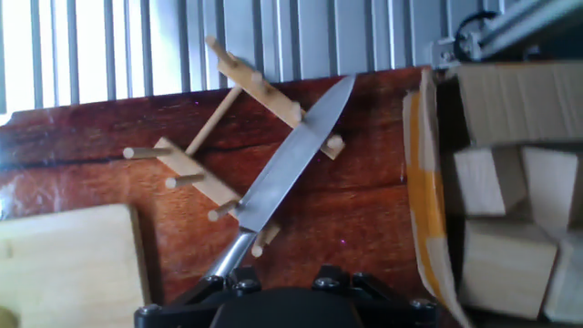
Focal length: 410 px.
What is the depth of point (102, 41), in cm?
44.6
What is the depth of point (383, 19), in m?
0.445
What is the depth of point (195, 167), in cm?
42.8
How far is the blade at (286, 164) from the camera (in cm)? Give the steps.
Actual size: about 18.7 cm
Edge pixels: (242, 227), (349, 76)
Size in pixels = sqrt((349 - 242)^2 + (227 - 76)^2) = 185 px
Depth = focal length * actual size / size in pixels = 410 * 18.7 / 185 = 41.4 cm
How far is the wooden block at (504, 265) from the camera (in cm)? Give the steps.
Actual size: about 7.0 cm
Edge pixels: (495, 310), (514, 222)
Size in pixels = sqrt((514 - 495)^2 + (310 - 222)^2) = 90 px
Depth = focal length * actual size / size in pixels = 410 * 7.0 / 90 = 31.9 cm
